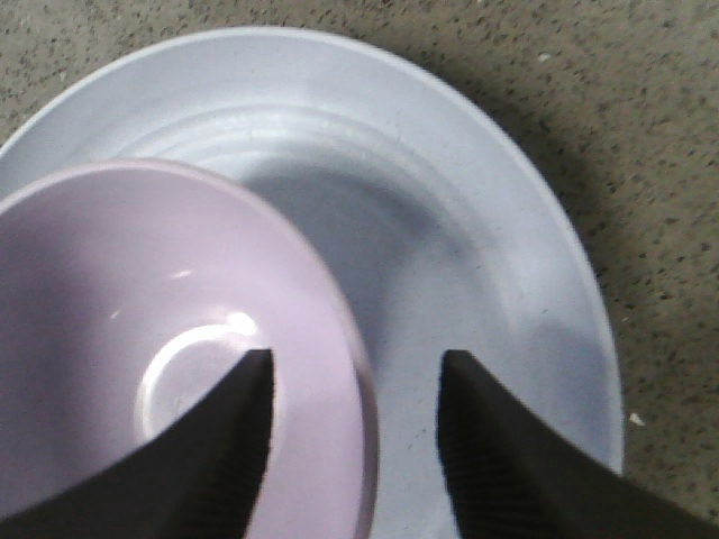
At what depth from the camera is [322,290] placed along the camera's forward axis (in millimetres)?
117

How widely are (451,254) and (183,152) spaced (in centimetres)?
8.8

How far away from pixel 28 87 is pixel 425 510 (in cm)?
19.4

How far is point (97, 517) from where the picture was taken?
6.1 cm

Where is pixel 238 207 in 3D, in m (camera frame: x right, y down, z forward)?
(-0.028, -0.010, 0.128)

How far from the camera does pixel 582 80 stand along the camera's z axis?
0.548 feet

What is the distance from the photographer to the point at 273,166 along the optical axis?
6.73 inches

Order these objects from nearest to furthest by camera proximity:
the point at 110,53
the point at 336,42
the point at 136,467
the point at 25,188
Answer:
the point at 136,467, the point at 25,188, the point at 336,42, the point at 110,53

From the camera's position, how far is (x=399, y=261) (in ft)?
0.521

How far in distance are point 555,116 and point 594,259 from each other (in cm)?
4.4

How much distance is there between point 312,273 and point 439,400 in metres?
0.038

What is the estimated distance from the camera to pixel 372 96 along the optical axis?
0.155 m

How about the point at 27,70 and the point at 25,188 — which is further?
the point at 27,70

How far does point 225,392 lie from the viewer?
9.6 cm

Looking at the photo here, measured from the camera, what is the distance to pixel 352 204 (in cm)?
16.6

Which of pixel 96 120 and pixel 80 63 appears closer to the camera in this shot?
pixel 96 120

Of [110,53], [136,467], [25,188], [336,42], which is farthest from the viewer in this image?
[110,53]

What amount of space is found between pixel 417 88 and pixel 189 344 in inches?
3.87

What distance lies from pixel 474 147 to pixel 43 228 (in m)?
0.108

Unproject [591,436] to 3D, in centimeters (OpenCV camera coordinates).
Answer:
(5.2, 4.2, 12.8)

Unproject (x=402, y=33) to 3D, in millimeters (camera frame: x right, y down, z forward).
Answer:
(13, -69, 180)

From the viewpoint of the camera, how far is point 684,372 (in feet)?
0.482

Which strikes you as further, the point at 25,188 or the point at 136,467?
the point at 25,188
